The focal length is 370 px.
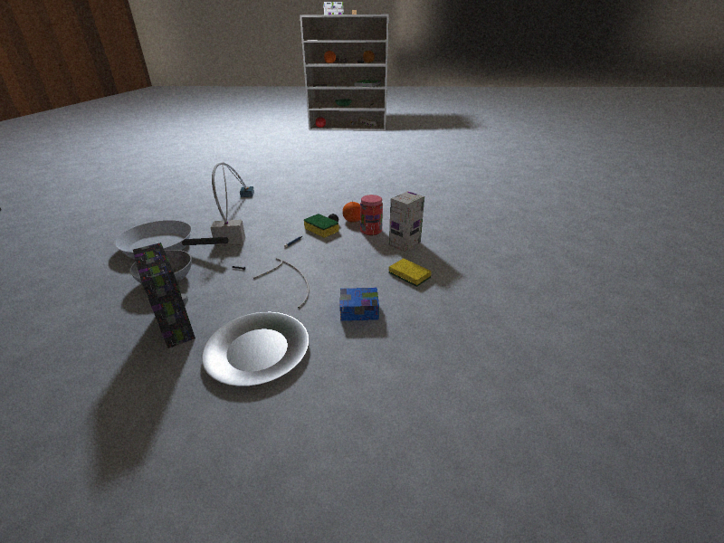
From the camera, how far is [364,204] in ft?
4.279

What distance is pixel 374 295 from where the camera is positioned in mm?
974

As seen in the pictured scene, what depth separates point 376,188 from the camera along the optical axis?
5.780 ft

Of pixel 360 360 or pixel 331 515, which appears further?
pixel 360 360

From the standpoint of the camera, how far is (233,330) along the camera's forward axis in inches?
36.01

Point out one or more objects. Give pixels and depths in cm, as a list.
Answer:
- jar (371, 214): 130.8 cm
- box (164, 294): 81.5 cm

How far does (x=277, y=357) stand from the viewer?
0.850 metres

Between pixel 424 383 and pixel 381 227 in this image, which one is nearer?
pixel 424 383

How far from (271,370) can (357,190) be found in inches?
44.11

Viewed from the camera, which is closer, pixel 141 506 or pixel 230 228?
pixel 141 506

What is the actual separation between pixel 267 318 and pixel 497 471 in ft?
1.994

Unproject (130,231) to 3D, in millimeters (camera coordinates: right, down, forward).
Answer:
(-812, -141, 1314)

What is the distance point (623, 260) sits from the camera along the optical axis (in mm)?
1205

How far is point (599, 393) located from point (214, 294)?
969 mm

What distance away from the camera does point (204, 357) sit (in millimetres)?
831

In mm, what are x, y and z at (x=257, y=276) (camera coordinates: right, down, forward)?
(-315, 15, 1128)

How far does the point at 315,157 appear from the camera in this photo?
221.0cm

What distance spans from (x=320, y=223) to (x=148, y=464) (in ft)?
2.950
